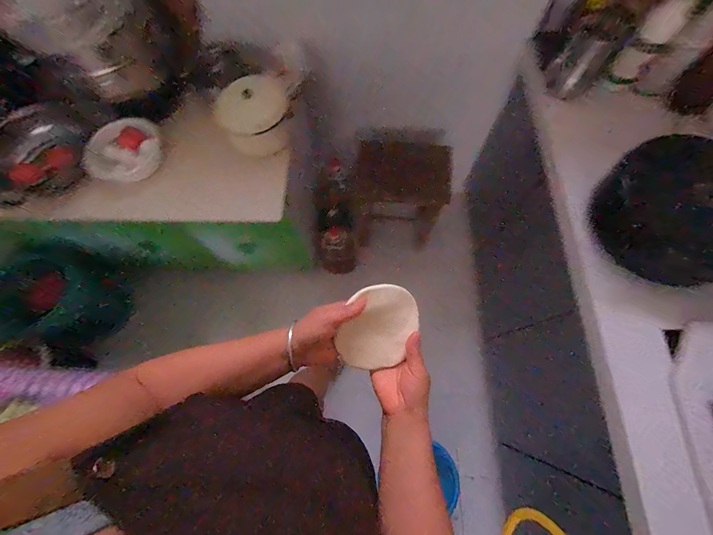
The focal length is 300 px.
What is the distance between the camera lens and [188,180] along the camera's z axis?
0.952m

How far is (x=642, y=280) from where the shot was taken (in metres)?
0.669

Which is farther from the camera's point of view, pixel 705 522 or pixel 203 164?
pixel 203 164

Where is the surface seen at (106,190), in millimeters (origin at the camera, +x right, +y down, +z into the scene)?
(-682, -210, 818)

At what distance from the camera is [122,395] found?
349 mm

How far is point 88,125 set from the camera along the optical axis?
0.781m

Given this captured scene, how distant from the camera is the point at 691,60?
0.738 metres

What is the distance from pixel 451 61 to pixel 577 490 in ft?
4.159

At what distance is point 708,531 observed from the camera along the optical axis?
49.2 cm

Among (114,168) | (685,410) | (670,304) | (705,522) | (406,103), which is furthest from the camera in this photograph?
(406,103)

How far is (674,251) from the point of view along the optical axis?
2.062ft

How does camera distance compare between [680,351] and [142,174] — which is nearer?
[680,351]

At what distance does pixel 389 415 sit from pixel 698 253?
705 millimetres

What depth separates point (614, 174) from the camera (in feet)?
2.266

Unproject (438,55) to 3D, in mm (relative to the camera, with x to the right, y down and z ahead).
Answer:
(265, -682, 966)

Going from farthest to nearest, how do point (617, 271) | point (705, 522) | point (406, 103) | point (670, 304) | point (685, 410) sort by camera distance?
point (406, 103)
point (617, 271)
point (670, 304)
point (685, 410)
point (705, 522)

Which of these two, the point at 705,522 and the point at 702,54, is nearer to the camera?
the point at 705,522

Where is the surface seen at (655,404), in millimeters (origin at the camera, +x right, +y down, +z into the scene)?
(594, 272, 597)

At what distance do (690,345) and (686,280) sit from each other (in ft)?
0.423

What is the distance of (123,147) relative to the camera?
79.9 centimetres

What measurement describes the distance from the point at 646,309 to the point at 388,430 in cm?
65.4

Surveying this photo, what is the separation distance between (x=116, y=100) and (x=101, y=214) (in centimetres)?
31.7

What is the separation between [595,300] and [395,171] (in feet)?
2.403
